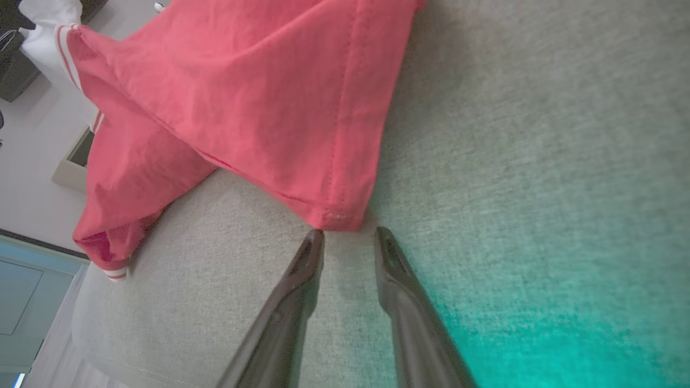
Prompt: Looking at this photo, what's the depth of the spot at pixel x=407, y=13?
Response: 82 millimetres.

Prompt: Is the spot at pixel x=336, y=327 out past 200 millimetres from the camera?
Response: No.

Prompt: What is the true 3D distance from the spot at pixel x=505, y=127 to the spot at pixel x=407, y=13?
Response: 48 millimetres.

Prompt: What's the camera's distance to the spot at pixel x=146, y=173?
Response: 191 millimetres.

Prompt: Work out how far the spot at pixel x=505, y=127 is from the camera's viewpoint.
Response: 85 millimetres.

Prompt: How far away does the spot at pixel x=500, y=278 sit from the point where this was shot?
Response: 76 millimetres.

Prompt: Range to the spot at pixel x=299, y=86?
Response: 89 millimetres.

